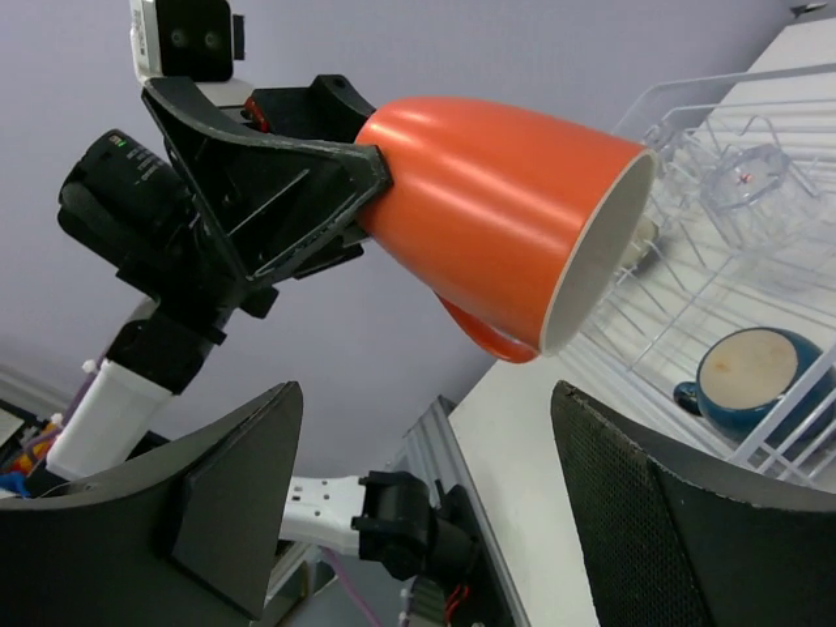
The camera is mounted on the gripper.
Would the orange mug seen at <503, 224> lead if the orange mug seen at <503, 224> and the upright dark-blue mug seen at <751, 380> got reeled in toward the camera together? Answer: Yes
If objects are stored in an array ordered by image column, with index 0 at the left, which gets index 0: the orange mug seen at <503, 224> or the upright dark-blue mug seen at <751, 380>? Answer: The orange mug
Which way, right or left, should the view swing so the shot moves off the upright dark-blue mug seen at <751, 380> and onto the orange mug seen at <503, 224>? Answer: Left
